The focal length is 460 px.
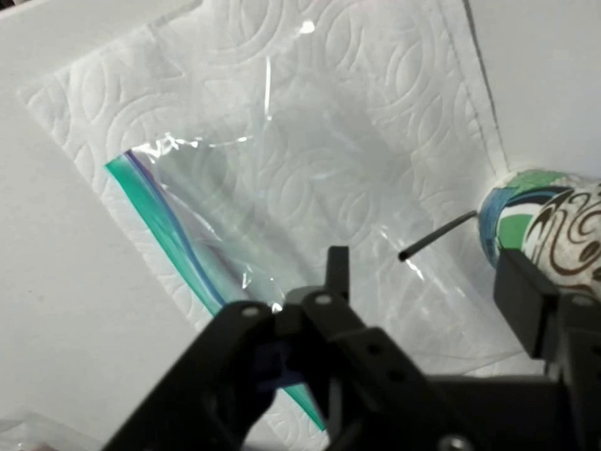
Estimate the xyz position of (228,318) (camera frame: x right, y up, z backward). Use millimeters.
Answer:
(-17, -23, -115)

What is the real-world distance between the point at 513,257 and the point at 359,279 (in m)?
0.107

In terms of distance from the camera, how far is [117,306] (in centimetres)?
24.1

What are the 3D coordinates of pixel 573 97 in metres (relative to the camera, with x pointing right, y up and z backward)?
(0.140, 0.066, -0.225)

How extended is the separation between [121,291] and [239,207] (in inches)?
2.91

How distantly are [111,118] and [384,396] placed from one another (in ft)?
0.576

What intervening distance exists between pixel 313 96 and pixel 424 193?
0.076 metres

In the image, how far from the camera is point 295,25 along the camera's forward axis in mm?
199

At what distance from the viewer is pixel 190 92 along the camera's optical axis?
20.5 centimetres

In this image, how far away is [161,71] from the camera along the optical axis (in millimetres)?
201

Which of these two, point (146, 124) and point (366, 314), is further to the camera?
point (366, 314)

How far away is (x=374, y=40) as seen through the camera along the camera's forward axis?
0.205 m

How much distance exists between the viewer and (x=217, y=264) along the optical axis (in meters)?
0.228

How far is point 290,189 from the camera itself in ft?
0.739

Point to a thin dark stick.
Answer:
[437,236]

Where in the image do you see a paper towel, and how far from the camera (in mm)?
[98,103], 203 mm

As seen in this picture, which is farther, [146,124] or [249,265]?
[249,265]

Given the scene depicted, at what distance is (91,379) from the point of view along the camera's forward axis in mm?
254

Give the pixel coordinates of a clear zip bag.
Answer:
[285,188]

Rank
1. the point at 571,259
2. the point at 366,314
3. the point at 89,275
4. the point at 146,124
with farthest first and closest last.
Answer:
the point at 366,314
the point at 89,275
the point at 146,124
the point at 571,259
